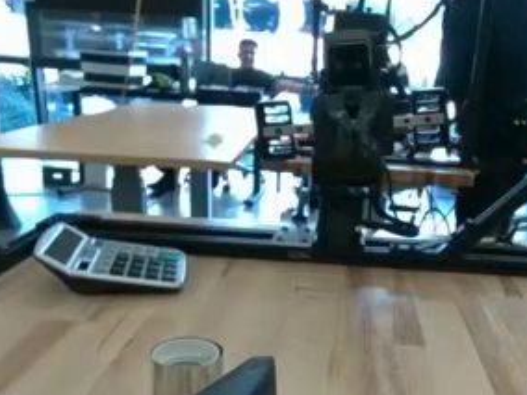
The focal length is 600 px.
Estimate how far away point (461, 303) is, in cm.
56.8
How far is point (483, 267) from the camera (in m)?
0.66
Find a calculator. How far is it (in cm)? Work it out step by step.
Location: (101, 266)
Edge pixels: (36, 249), (182, 283)
Span in pixels = √((182 - 36)² + (283 - 249)²) = 150 px
Real span ≈ 13.9 cm
Distance from the camera = focal length × real span / span in pixels = 600 × 13.9 / 150 = 55.6 cm
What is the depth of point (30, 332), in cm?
45.2
